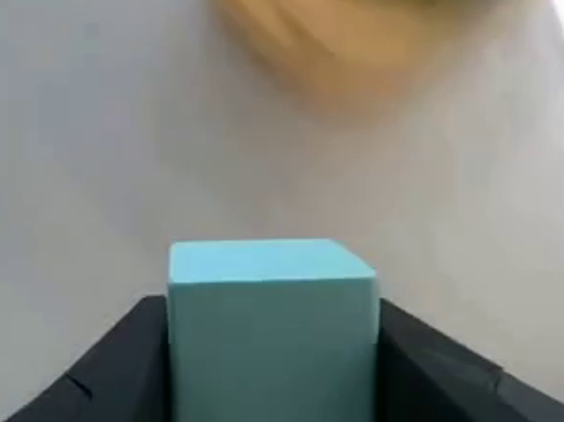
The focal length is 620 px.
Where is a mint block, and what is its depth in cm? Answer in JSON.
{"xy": [272, 361], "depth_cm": 8.3}
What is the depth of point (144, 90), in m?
0.244
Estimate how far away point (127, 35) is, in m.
0.252
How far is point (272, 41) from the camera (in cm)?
21.6
